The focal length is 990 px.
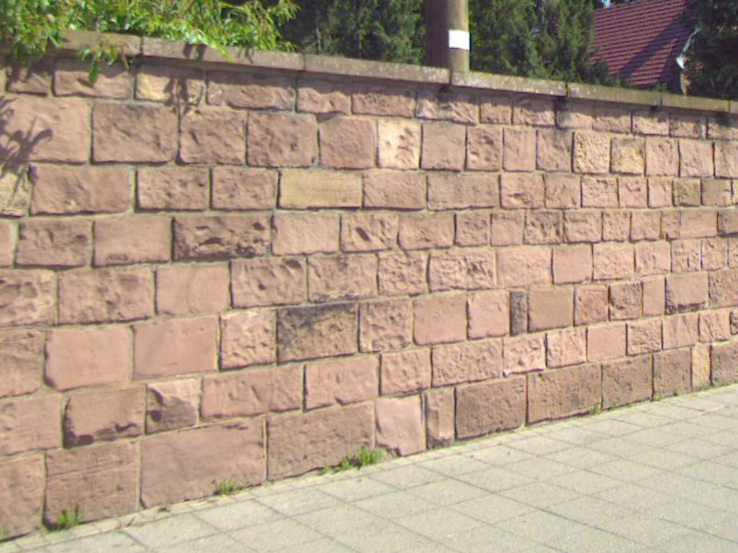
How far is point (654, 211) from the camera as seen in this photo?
629 centimetres

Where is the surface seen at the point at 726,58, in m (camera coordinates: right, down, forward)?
(6.38, -3.73, 17.02)

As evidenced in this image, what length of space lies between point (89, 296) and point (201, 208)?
23.8 inches

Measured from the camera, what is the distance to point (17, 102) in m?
3.98

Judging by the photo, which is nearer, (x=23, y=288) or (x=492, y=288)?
(x=23, y=288)

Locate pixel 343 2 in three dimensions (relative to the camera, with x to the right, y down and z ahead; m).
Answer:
(-0.60, -6.60, 24.52)

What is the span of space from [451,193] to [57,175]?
2072mm

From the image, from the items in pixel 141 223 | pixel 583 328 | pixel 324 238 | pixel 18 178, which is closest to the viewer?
pixel 18 178

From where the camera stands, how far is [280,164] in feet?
15.4

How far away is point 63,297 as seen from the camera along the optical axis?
13.6 feet

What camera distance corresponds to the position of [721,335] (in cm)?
679

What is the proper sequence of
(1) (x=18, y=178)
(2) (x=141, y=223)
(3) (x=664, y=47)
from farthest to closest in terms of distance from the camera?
(3) (x=664, y=47)
(2) (x=141, y=223)
(1) (x=18, y=178)

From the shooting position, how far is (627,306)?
20.3 feet

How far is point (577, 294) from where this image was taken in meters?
5.92

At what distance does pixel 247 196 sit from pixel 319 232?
415 millimetres

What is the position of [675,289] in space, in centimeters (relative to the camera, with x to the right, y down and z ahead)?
(202, 8, 644)

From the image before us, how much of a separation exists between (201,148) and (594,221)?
259cm

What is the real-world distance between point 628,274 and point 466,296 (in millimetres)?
1371

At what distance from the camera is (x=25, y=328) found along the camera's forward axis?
404 centimetres

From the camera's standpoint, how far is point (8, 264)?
4.02m

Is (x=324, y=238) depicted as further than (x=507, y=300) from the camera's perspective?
No

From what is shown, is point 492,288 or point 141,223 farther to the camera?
point 492,288

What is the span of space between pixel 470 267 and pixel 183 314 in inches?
66.4
